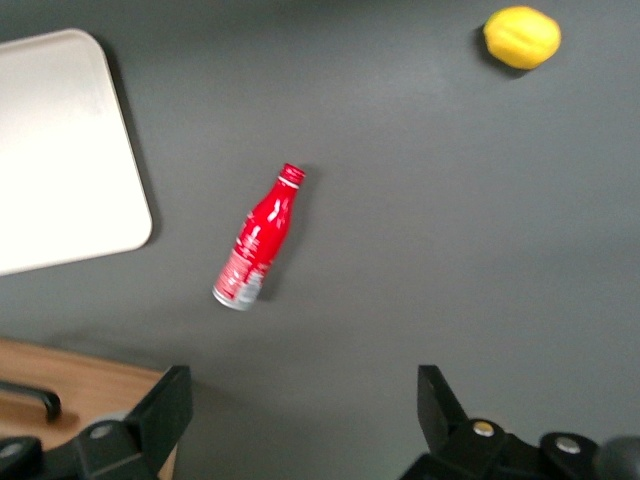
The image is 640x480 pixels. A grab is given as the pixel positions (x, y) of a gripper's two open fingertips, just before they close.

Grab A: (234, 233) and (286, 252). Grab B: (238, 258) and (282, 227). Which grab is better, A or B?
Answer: A

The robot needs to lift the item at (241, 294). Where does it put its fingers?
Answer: [[238, 221], [289, 247]]

